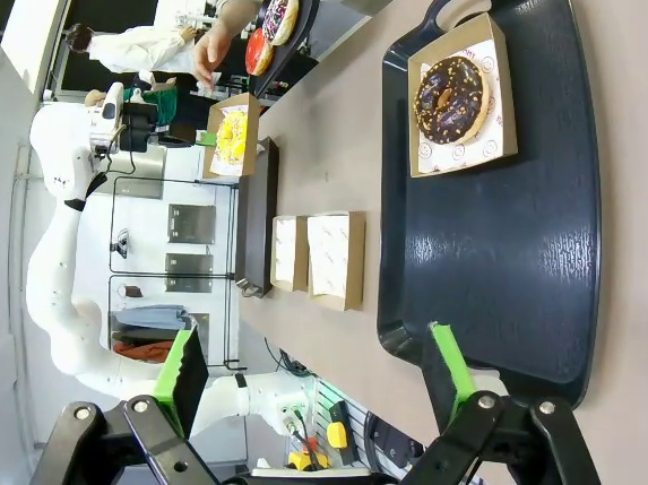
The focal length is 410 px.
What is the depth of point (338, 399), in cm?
89.3
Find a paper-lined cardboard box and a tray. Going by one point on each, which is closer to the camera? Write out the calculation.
Paper-lined cardboard box: at (288, 253), depth ≈ 81.9 cm
Tray: at (490, 247), depth ≈ 36.0 cm
Comparison: 36.0 < 81.9
Answer: tray
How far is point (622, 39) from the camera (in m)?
0.229
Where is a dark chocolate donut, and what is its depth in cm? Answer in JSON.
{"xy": [452, 95], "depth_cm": 37.0}
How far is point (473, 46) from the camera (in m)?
0.349
